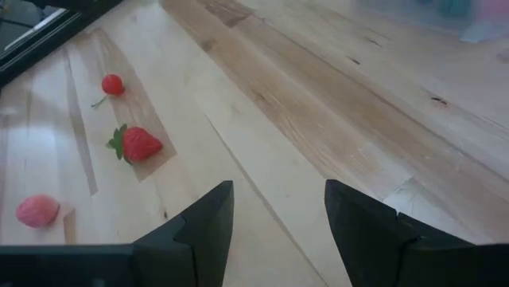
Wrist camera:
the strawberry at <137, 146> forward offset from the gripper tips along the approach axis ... 0.13 m.
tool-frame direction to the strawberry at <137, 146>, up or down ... Down.
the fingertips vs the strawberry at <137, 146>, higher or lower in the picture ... Lower.
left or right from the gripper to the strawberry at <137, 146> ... Left.
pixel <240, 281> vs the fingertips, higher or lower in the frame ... Lower.
